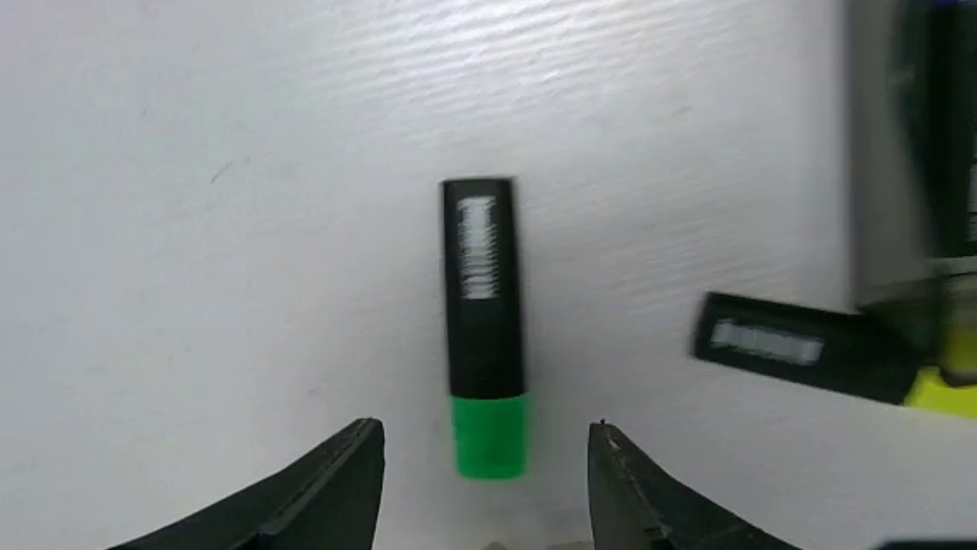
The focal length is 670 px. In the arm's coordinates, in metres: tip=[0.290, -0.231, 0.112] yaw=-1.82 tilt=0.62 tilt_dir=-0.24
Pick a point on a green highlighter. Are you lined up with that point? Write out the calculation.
Green highlighter: at (487, 347)
Going straight down, the gripper lands at: (494, 349)
Error right in the image ≈ -0.002 m
Error up in the image ≈ 0.000 m
Image right, in the arm's axes = (cos(yaw), sin(yaw)) = (cos(-1.82), sin(-1.82)) = (-0.247, -0.969)
Image up, in the arm's axes = (-sin(yaw), cos(yaw)) = (0.969, -0.247)
Move = error right × image right + error up × image up = -0.002 × (-0.247, -0.969) + 0.000 × (0.969, -0.247) = (0.000, 0.002) m
Goal = tip + move = (0.290, -0.231) + (0.000, 0.002) = (0.290, -0.229) m
Distance to move = √(0.000² + 0.002²) = 0.002 m
Lined up (within 0.02 m)? 0.002 < 0.02, so yes
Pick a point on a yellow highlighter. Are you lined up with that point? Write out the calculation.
Yellow highlighter: at (827, 351)
Going straight down, the gripper lands at: (494, 349)
Error right in the image ≈ 0.109 m
Error up in the image ≈ 0.001 m
Image right, in the arm's axes = (cos(yaw), sin(yaw)) = (cos(-1.82), sin(-1.82)) = (-0.247, -0.969)
Image up, in the arm's axes = (-sin(yaw), cos(yaw)) = (0.969, -0.247)
Move = error right × image right + error up × image up = 0.109 × (-0.247, -0.969) + 0.001 × (0.969, -0.247) = (-0.026, -0.106) m
Goal = tip + move = (0.290, -0.231) + (-0.026, -0.106) = (0.264, -0.337) m
Distance to move = √((-0.026)² + (-0.106)²) = 0.109 m
Lined up (within 0.02 m)? 0.109 ≥ 0.02, so no
